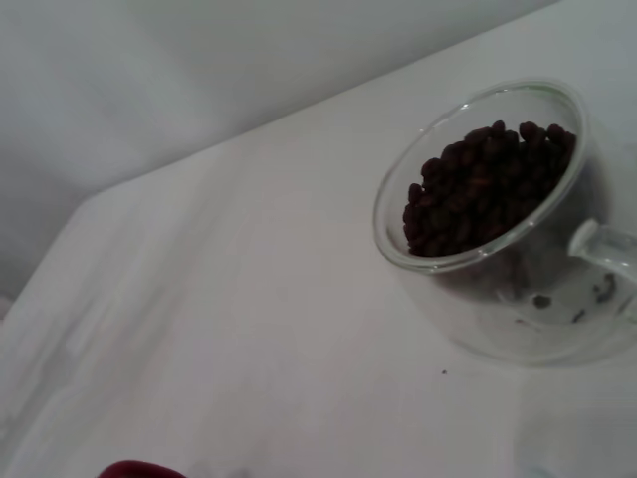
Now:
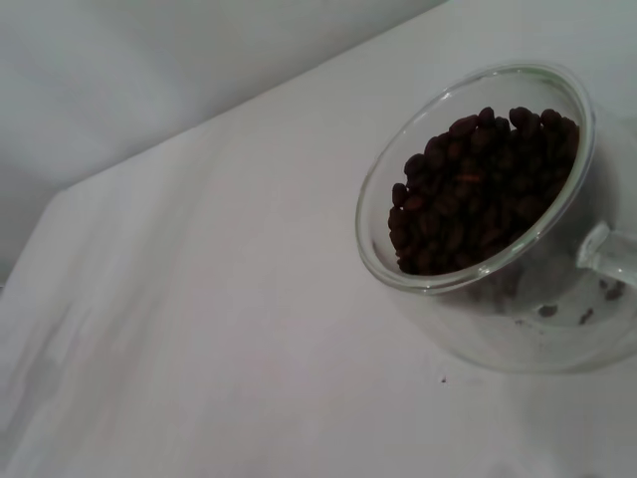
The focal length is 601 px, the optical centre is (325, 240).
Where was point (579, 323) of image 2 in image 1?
[572, 320]
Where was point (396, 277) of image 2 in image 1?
[405, 258]
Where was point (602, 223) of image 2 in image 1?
[594, 219]
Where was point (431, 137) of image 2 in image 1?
[447, 145]
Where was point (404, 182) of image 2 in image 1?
[420, 183]
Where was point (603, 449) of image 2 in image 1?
[587, 435]
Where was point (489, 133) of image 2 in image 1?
[499, 144]
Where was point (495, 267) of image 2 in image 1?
[492, 250]
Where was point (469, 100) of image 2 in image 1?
[482, 112]
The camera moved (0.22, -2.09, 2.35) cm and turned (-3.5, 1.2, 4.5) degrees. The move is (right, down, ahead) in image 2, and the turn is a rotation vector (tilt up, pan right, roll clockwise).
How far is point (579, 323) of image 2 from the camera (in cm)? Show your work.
Same point in image 1: (572, 320)
Lens distortion: small
Without the rotation = (572, 320) rotated by (3.5, -1.2, -4.5) degrees = (560, 264)
Shift in y = 264 - 323 = -59 px
Pixels from centre = 264 - 240 = 24 px
Depth = (focal length * move down - pixels from centre * move ahead) / shift = (601 * (-2.09) - 24 * 2.35) / (-59) = (-1256.09 - 56.4) / (-59) = -1312.49 / (-59) = 22.2 cm
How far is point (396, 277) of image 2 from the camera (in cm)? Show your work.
Same point in image 1: (405, 258)
Lens distortion: small
Without the rotation = (405, 258) rotated by (3.5, -1.2, -4.5) degrees = (392, 215)
Shift in y = 215 - 277 = -62 px
Pixels from centre = 215 - 240 = -25 px
Depth = (focal length * move down - pixels from centre * move ahead) / shift = (601 * (-2.09) - (-25) * 2.35) / (-62) = (-1256.09 - (-58.75)) / (-62) = -1197.34 / (-62) = 19.3 cm
